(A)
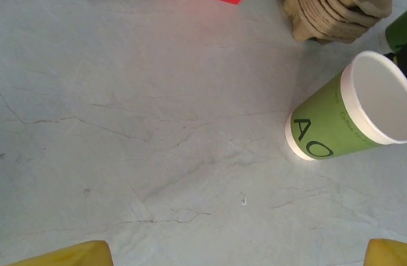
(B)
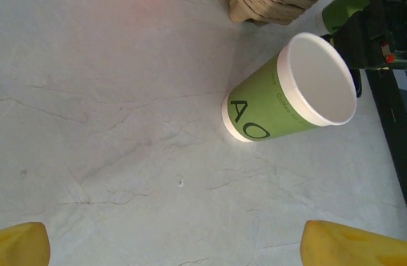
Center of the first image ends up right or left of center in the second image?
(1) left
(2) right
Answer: 1
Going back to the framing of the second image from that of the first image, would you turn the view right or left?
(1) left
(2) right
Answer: 2
